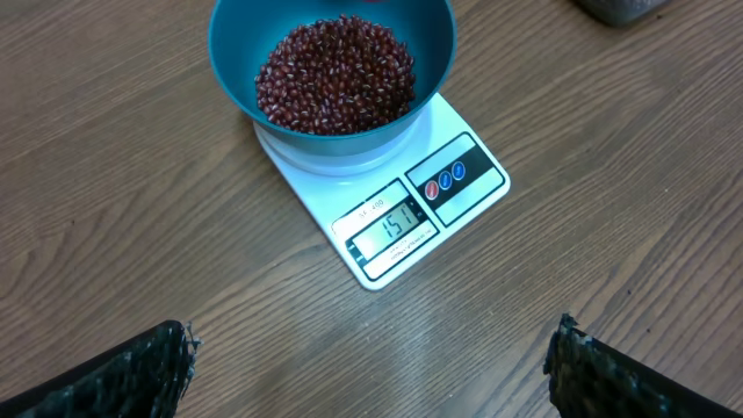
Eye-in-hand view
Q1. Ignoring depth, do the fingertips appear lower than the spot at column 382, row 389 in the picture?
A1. No.

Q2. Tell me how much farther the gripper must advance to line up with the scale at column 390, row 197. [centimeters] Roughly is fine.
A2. Something like 21 centimetres.

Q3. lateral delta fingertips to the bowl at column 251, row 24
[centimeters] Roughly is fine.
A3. About 9 centimetres to the left, I think.

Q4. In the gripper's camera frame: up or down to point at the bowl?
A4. Up in the wrist-cam view.

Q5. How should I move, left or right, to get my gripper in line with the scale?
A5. My answer: right.

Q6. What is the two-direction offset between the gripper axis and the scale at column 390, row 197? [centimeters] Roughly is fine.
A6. You'd move 1 centimetre to the right and 5 centimetres down.

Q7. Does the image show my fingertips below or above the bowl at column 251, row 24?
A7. The fingertips appear below the bowl at column 251, row 24 in the image.

